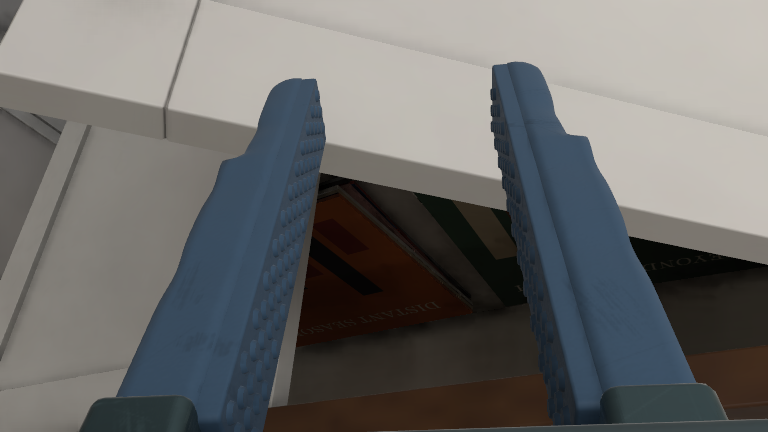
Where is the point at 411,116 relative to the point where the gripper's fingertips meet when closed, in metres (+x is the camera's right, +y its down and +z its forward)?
(0.005, -0.009, 0.083)

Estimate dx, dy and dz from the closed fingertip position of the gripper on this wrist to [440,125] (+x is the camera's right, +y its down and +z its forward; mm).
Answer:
(15, -6, 84)

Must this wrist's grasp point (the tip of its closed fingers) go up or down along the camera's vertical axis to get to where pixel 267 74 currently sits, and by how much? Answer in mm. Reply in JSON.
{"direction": "up", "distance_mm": 23}

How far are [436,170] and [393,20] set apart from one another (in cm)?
7.8

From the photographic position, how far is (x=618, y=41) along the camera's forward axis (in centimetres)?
31.5

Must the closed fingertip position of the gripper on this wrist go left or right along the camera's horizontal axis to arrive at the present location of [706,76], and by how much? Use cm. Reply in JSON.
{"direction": "right", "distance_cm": 14.5}

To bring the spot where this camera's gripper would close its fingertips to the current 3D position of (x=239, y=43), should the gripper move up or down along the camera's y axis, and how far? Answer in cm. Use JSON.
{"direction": "up", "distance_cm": 3.5}

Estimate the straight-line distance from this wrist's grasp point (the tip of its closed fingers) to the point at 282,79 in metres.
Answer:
0.089

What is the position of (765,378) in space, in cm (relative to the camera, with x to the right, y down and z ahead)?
(18.4, 7.9, 33.1)

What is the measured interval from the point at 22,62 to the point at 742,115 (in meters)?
0.292

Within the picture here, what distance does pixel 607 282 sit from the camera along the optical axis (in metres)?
0.092

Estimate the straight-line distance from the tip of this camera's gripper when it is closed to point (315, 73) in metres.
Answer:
0.090

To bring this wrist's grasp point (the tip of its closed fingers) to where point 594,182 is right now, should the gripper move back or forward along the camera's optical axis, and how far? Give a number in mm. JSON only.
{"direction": "back", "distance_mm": 53}

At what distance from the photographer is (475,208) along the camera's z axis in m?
0.721

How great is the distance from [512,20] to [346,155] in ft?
0.380

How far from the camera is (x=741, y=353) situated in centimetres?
34.2

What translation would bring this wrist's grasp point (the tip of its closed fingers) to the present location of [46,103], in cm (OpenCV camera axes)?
(-11.6, -1.0, 5.9)

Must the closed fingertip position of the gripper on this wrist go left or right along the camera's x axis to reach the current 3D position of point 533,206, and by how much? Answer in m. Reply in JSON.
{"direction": "right", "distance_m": 0.019}

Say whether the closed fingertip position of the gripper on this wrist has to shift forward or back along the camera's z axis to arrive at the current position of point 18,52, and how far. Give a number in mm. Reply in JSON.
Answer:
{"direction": "forward", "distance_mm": 54}

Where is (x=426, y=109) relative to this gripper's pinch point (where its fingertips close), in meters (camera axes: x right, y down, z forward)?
(0.010, -0.012, 0.086)
